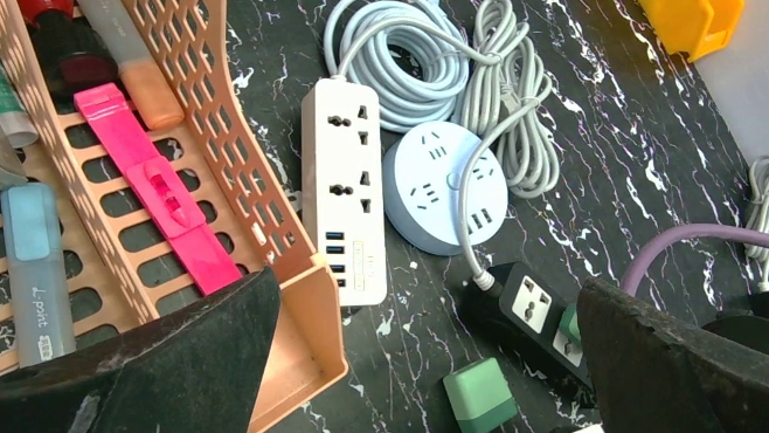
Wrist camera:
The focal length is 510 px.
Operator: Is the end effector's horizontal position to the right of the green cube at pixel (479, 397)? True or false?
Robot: False
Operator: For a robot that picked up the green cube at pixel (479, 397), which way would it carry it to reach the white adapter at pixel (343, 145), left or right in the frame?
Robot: Left
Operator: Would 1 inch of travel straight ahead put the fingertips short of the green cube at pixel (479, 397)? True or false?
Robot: True
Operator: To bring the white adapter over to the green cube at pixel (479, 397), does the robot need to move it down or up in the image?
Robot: Down
